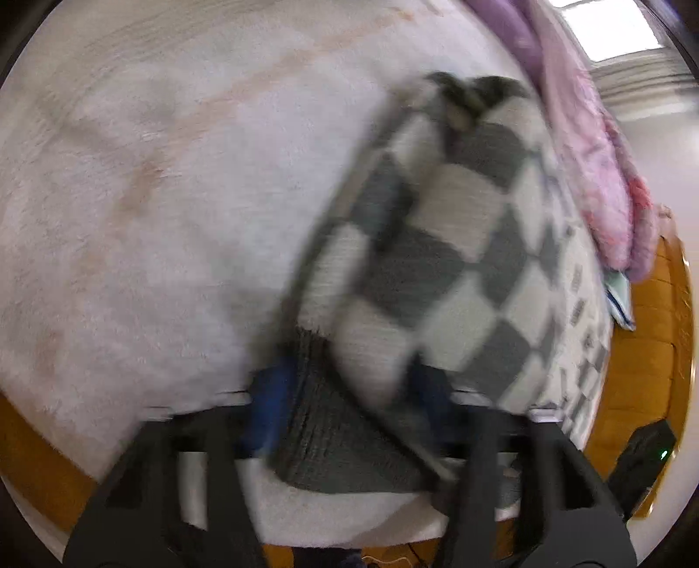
Measure the surface at x=165, y=256 to the surface at x=242, y=204, straight line. I need it in cm.
Answer:
4.7 centimeters
Looking at this photo, is the surface at x=165, y=256 or the surface at x=304, y=244 farther from where the picture was taken?
Answer:
The surface at x=304, y=244
Report the depth value at the surface at x=252, y=83. I need it in cm.
Answer:
12.4 centimeters
What distance separates the surface at x=260, y=321 from the camera? I need it in cm.
Answer:
12.9 centimeters
What's the depth to the surface at x=243, y=249? I need it in cm.
Answer:
12.6 centimeters
Estimate the distance between the camera and the surface at x=242, y=204. I need it in cm.
Answer:
12.5 centimeters
